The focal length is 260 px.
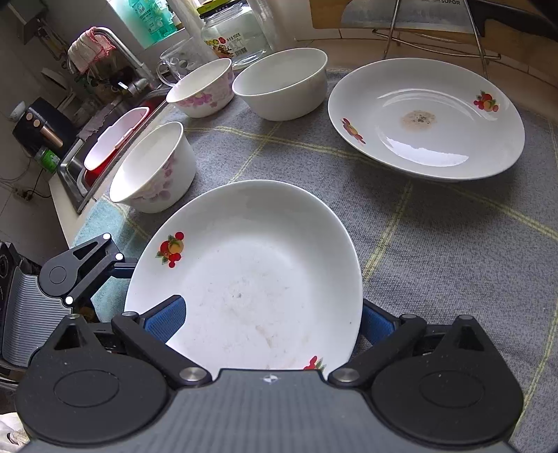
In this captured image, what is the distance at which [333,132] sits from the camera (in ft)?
0.746

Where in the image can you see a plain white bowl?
(283, 84)

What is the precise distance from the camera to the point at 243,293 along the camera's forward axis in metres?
0.181

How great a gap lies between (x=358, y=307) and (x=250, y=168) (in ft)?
0.581

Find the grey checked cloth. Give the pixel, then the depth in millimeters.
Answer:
(436,244), 148 millimeters

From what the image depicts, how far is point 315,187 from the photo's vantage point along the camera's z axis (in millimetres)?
208

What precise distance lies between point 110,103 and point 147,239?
0.969m

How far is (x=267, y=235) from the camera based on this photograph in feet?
0.628

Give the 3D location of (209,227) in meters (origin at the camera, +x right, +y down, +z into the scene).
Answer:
(-0.051, -0.010, 0.211)

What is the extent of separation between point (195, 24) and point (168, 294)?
1.664ft

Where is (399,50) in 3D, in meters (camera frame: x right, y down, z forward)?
(0.187, -0.274, 0.268)

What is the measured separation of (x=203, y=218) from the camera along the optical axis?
0.686ft

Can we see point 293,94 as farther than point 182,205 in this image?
No

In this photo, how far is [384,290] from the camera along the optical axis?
0.491ft

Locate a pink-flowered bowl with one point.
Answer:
[202,87]

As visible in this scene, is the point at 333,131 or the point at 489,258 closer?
the point at 489,258

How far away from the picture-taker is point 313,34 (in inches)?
14.24

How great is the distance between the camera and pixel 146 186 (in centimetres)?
21.4

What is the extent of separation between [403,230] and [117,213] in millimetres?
348

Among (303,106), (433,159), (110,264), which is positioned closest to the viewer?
(433,159)

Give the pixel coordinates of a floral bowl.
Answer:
[153, 167]
